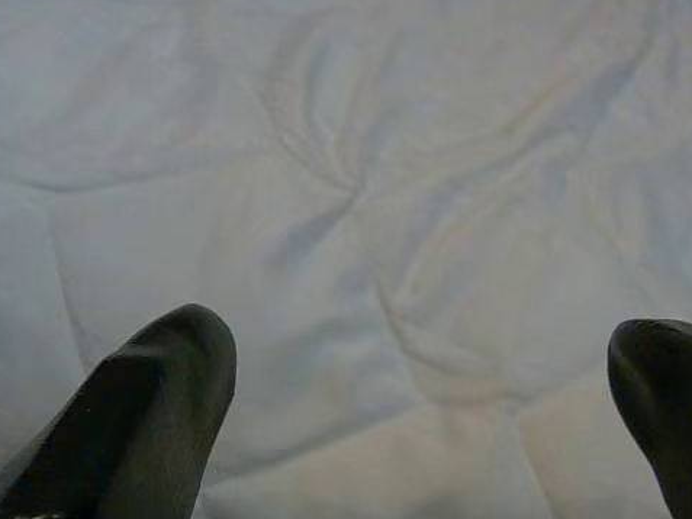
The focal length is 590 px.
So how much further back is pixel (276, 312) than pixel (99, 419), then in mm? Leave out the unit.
149

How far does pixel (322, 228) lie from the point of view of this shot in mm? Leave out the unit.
229

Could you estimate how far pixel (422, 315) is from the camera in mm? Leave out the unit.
221

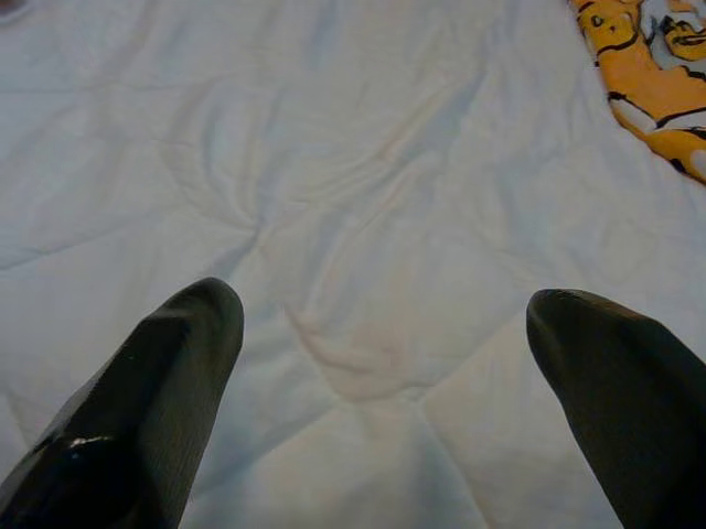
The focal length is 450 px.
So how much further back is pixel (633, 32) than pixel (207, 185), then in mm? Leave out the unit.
230

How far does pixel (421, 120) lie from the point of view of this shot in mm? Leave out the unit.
289

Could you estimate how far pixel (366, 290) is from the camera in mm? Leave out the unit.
207

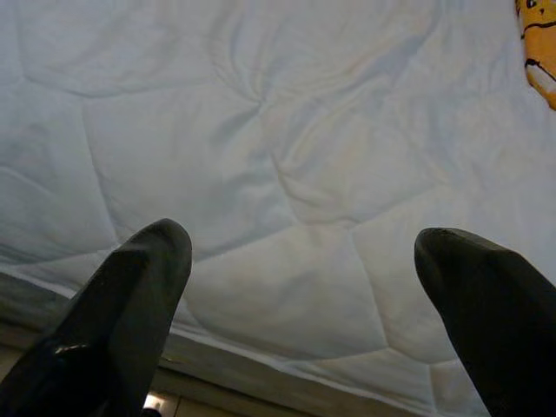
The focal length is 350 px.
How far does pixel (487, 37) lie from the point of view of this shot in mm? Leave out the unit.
391

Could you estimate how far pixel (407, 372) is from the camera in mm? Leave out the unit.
250

